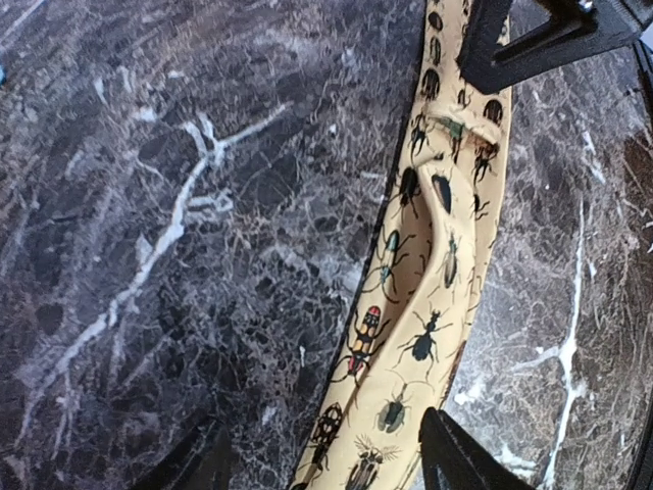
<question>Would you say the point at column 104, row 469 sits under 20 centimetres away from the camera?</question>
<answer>Yes.</answer>
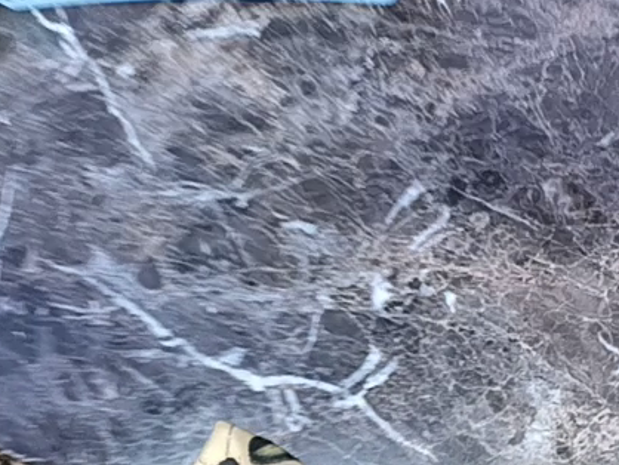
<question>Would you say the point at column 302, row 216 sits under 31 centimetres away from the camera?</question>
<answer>Yes.</answer>
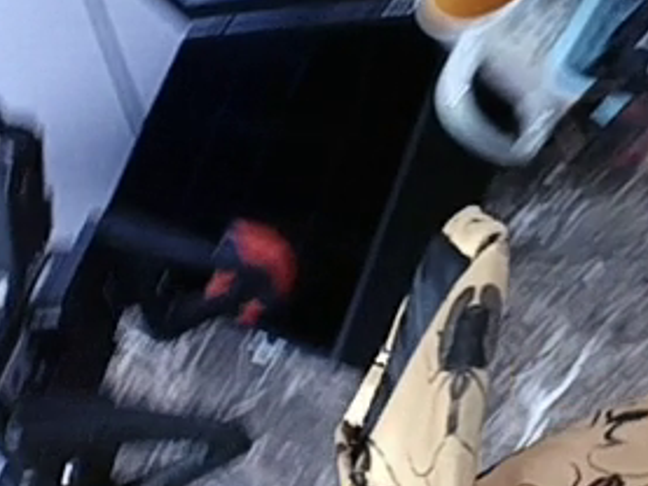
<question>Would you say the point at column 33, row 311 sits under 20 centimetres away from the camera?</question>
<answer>No.</answer>
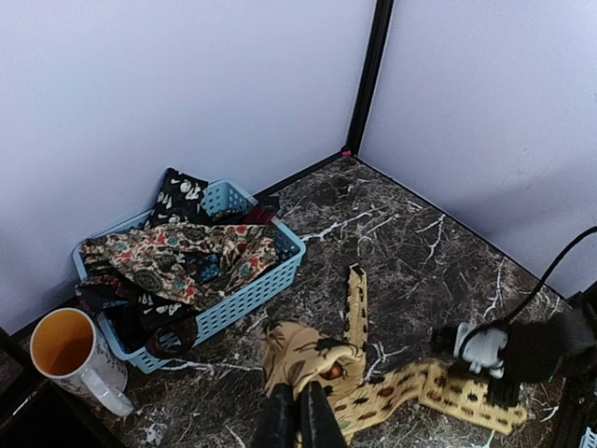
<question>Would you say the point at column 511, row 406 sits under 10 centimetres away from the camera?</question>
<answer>No.</answer>
